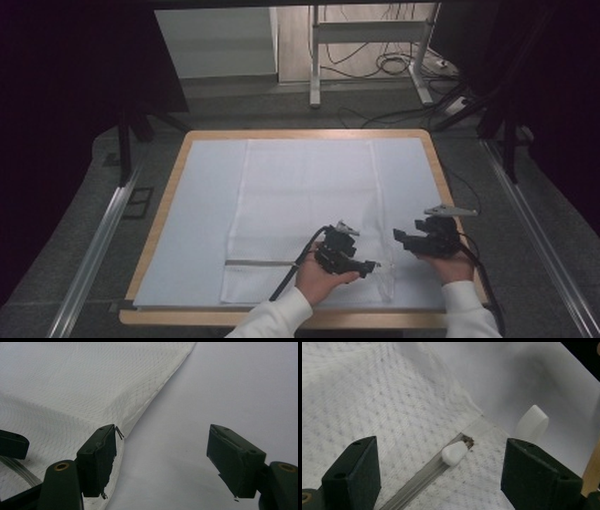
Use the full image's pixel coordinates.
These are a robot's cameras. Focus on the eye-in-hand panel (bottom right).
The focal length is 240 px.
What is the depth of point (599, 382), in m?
0.266
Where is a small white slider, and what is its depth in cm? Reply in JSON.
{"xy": [455, 454], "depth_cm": 15.2}
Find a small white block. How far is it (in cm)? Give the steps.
Pixel: (530, 421)
Endpoints: (521, 418), (539, 436)
Size in pixels = sqrt((539 - 521)^2 + (436 - 418)^2) = 25 px
Actual size ≈ 1.7 cm
Depth = focal length * actual size / size in pixels = 240 * 1.7 / 25 = 16.3 cm
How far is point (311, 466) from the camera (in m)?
0.119
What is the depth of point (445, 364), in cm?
18.4
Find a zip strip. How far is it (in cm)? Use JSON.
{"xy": [413, 487], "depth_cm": 13.7}
